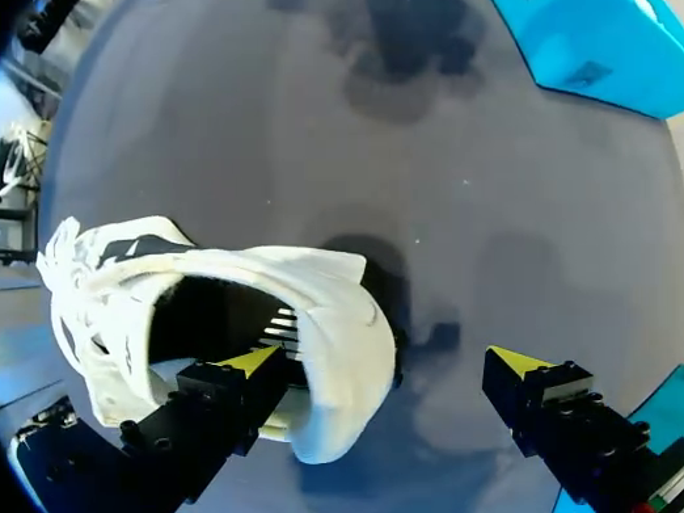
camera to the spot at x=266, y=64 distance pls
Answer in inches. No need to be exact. Approximately 7 inches.
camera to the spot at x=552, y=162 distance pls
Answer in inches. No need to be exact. Approximately 7 inches.
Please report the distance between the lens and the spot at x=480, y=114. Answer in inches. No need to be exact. Approximately 7 inches.
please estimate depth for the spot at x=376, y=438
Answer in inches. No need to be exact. Approximately 7 inches.
